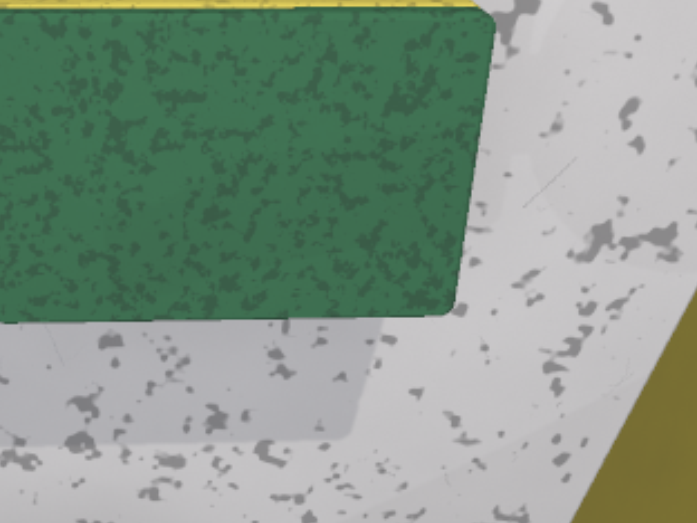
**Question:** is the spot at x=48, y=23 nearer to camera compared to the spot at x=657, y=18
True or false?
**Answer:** true

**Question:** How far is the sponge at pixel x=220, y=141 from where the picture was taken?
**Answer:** 16.2 cm

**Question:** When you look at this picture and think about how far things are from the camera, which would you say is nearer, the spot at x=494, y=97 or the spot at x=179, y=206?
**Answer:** the spot at x=179, y=206

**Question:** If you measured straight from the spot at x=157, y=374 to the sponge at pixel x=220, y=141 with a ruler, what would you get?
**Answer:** 8.7 cm

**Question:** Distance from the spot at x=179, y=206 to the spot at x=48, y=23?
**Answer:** 3.9 cm

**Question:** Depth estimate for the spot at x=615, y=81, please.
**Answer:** 21.3 cm

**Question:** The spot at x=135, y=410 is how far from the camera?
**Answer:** 23.3 cm

